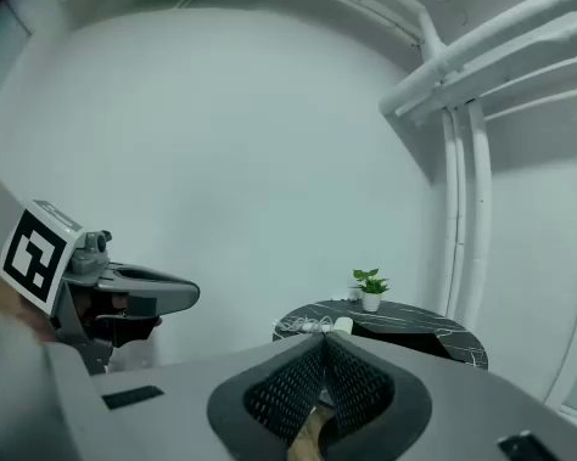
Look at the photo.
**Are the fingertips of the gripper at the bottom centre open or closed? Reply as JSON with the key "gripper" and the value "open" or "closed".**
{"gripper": "closed"}

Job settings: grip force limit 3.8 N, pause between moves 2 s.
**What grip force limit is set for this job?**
3.8 N

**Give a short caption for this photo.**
Gripper view of a white-walled room

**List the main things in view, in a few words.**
potted plant, round dark table, white cable, white pipes, gripper fingers, black-and-white marker

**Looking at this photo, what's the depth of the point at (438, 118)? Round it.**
94 centimetres

